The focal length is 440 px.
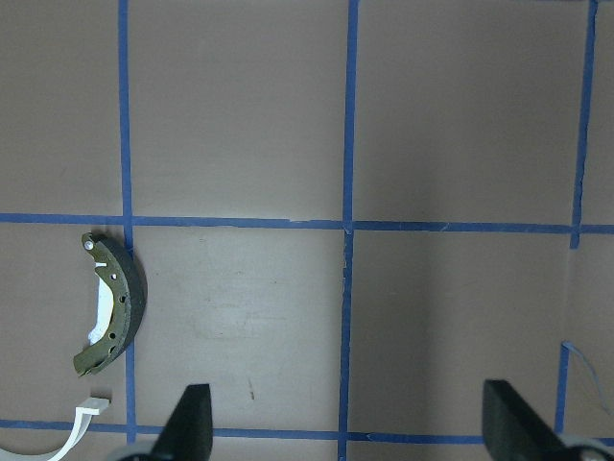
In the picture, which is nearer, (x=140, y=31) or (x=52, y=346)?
(x=140, y=31)

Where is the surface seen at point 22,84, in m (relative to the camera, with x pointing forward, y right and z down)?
(0.471, -0.305, -0.157)

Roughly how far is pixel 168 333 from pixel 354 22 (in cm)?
38.8

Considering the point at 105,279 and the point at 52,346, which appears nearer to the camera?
the point at 105,279

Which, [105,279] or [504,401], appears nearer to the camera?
[504,401]

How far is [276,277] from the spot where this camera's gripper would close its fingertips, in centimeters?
32.9

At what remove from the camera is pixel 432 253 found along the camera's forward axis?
1.573ft

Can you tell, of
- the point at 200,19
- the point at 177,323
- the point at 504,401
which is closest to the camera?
the point at 504,401

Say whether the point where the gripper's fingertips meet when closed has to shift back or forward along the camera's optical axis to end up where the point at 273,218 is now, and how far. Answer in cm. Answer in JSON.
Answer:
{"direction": "forward", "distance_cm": 31.9}

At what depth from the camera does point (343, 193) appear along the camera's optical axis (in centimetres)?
47.5

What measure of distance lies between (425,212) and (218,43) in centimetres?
28.1

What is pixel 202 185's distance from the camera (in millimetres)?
478

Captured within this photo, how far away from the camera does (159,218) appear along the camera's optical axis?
0.482 metres

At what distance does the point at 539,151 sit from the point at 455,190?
0.096m

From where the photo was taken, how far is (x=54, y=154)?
47.8 cm

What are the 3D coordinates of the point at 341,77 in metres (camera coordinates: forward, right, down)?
(0.464, 0.033, -0.161)

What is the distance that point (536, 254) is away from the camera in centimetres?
47.7

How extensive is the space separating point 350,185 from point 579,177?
242mm

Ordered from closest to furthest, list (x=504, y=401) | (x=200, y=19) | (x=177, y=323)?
(x=504, y=401)
(x=200, y=19)
(x=177, y=323)

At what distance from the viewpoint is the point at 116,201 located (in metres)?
0.481

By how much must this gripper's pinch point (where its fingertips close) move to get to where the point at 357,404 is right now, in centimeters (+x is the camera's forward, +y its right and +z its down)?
(33.7, 4.1, 13.5)

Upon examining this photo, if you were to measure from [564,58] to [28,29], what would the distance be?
56.0 centimetres

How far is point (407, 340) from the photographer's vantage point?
0.489 metres

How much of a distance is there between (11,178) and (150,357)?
24.6cm

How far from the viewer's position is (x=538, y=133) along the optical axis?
46.5cm

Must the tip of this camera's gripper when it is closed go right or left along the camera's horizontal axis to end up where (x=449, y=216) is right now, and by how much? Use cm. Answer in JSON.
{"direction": "right", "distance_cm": 13.7}

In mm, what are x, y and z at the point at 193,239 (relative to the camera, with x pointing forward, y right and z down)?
(483, -126, 8)
